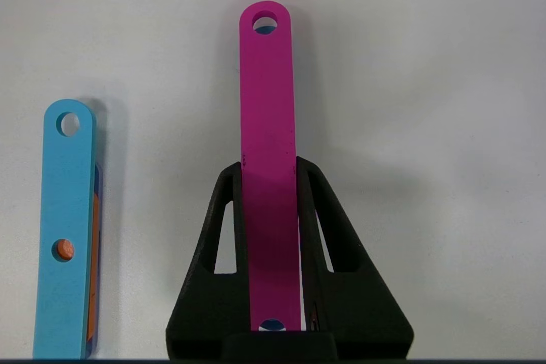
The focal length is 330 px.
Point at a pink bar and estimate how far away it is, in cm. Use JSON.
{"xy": [267, 101], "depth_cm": 12.0}
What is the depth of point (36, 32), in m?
0.14
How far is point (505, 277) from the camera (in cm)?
12.9
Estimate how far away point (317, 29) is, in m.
0.13
